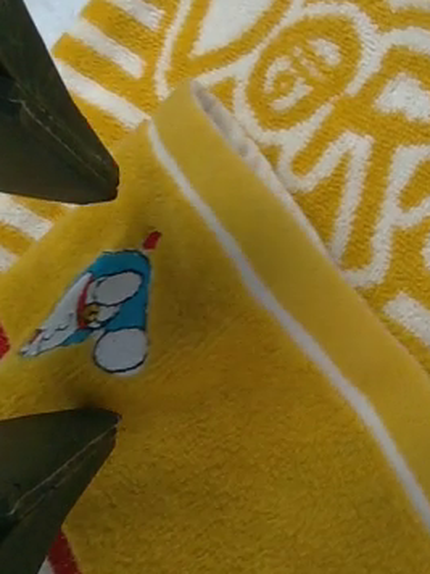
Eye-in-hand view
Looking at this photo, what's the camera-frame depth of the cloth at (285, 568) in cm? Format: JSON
{"answer_cm": 14.0}

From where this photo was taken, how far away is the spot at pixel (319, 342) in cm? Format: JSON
{"answer_cm": 14.5}

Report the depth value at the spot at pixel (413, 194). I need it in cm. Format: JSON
{"answer_cm": 15.9}

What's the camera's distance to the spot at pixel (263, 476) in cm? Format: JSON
{"answer_cm": 14.2}

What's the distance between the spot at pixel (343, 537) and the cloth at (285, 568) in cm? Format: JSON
{"answer_cm": 1.5}

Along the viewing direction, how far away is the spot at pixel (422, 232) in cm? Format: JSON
{"answer_cm": 15.6}

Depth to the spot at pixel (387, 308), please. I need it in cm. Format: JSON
{"answer_cm": 15.6}

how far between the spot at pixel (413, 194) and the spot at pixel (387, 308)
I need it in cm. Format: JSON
{"answer_cm": 2.9}

